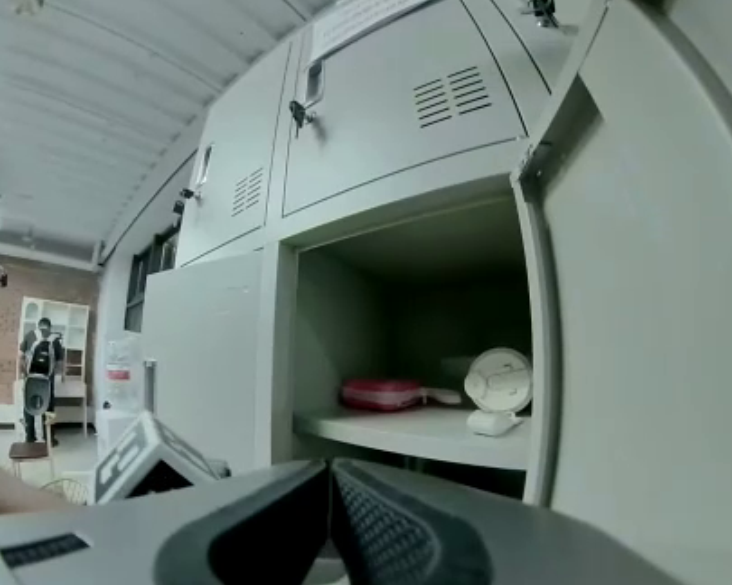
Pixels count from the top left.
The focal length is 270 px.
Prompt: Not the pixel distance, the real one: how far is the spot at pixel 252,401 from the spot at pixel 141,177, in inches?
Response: 118.8 inches

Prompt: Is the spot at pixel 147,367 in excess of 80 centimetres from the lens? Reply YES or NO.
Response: NO

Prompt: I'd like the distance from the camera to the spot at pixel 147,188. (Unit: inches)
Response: 83.8 inches

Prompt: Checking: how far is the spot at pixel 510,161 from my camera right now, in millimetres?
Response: 194 millimetres

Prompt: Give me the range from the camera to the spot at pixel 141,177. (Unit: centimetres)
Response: 209.3 centimetres

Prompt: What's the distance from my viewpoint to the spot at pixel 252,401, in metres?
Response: 0.280 metres

